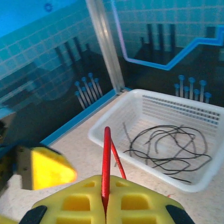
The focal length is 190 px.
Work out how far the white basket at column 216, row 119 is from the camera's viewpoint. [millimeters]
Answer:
509 mm.
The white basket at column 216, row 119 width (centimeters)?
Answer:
35.0 cm.
